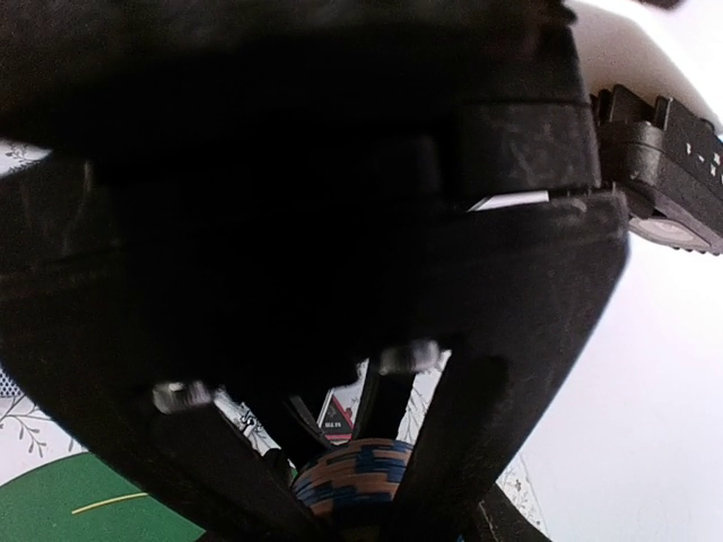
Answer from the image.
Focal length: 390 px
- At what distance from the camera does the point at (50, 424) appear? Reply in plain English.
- The range from the camera to the point at (50, 424) is 19.3 cm.
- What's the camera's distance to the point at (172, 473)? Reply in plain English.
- The point at (172, 473) has a depth from the camera of 3.6 cm.
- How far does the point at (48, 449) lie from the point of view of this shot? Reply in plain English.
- The estimated depth of the point at (48, 449) from the camera is 18.3 cm.
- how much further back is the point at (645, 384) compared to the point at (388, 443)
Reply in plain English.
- The extra depth of the point at (645, 384) over the point at (388, 443) is 32.8 cm.
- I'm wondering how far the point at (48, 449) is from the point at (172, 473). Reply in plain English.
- The distance of the point at (172, 473) from the point at (48, 449) is about 26.4 cm.
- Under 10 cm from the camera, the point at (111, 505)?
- Nope
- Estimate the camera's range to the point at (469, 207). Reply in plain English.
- Measured from the camera, the point at (469, 207) is 3.1 cm away.
